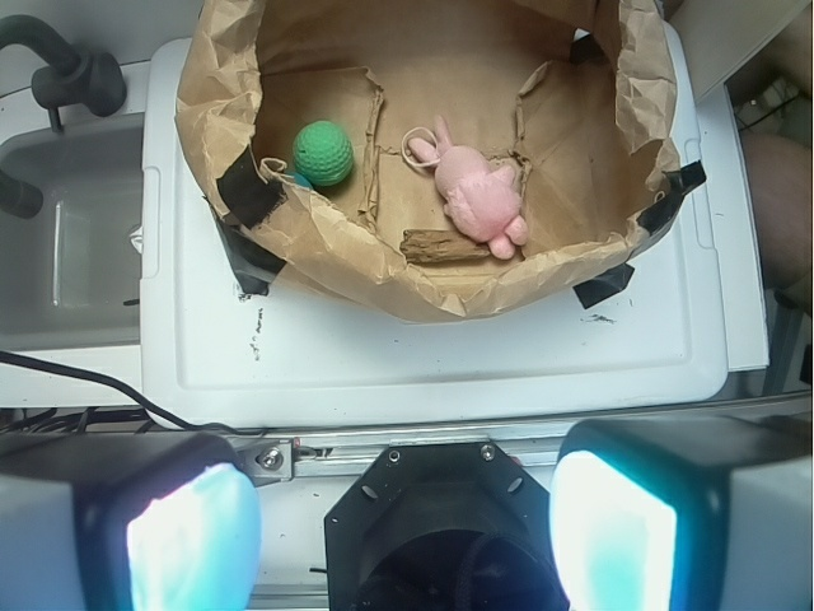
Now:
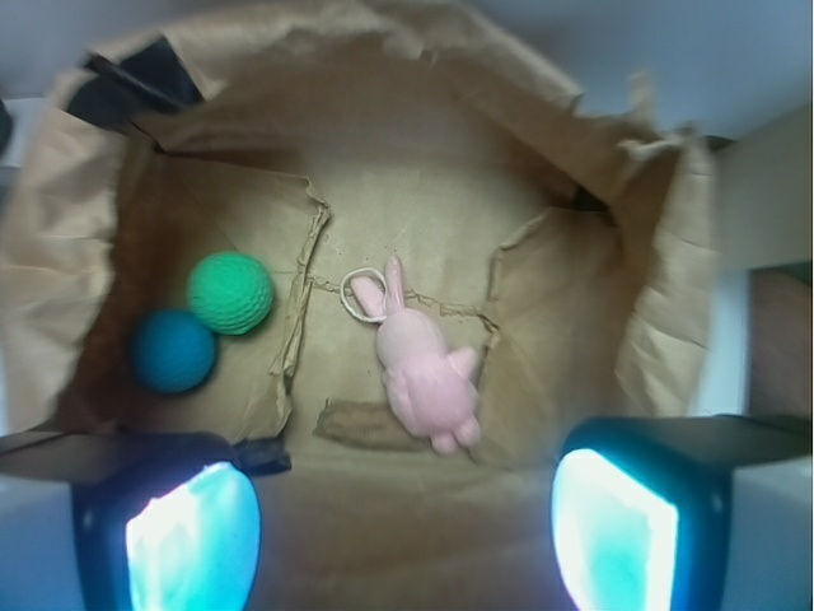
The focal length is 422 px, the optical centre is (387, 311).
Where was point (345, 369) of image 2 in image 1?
[414, 209]
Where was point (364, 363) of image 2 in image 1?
[428, 203]
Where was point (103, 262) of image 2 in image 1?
[257, 88]
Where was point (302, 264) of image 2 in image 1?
[370, 134]
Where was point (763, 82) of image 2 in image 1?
out of view
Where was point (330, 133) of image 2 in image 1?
[376, 38]
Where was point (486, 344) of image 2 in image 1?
[522, 176]
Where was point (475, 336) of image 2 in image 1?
[511, 172]
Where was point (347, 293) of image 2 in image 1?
[407, 153]
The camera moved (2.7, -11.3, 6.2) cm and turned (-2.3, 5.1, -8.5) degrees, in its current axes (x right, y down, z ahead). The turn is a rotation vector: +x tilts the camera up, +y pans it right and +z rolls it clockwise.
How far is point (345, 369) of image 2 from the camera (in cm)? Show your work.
Same point in image 1: (414, 209)
Lens distortion: small
With the camera's turn undone = (414, 209) rotated by (2.3, -5.1, 8.5) degrees = (393, 194)
Disparity in y = 194 - 369 = -175 px
Pixels from centre = 194 - 311 = -117 px
Depth = (focal length * move down - pixels from centre * move ahead) / disparity = (422 * (-11.3) - (-117) * 6.2) / (-175) = (-4768.6 - (-725.4)) / (-175) = -4043.2 / (-175) = 23.1 cm
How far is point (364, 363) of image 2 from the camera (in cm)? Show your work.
Same point in image 1: (428, 203)
Lens distortion: small
With the camera's turn undone = (428, 203) rotated by (2.3, -5.1, 8.5) degrees = (407, 190)
Disparity in y = 190 - 363 = -173 px
Pixels from centre = 190 - 311 = -121 px
Depth = (focal length * move down - pixels from centre * move ahead) / disparity = (422 * (-11.3) - (-121) * 6.2) / (-173) = (-4768.6 - (-750.2)) / (-173) = -4018.4 / (-173) = 23.2 cm
